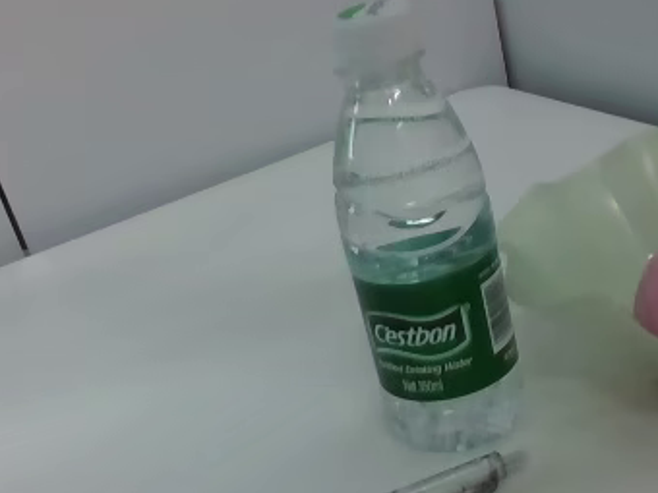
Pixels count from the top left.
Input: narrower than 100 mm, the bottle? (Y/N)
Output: Y
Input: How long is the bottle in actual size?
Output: roughly 182 mm
